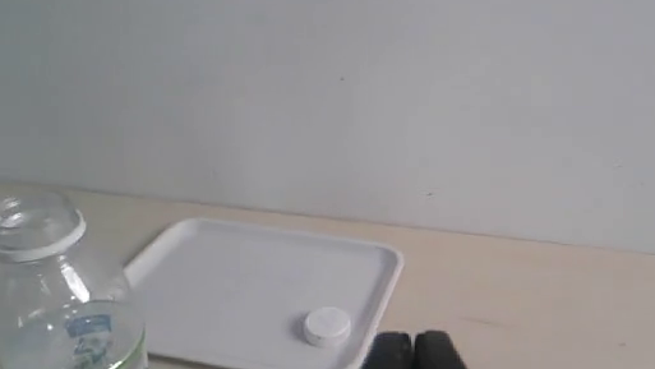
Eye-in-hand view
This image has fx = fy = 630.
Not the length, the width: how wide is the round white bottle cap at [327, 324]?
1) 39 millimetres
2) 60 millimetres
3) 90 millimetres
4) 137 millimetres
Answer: 1) 39 millimetres
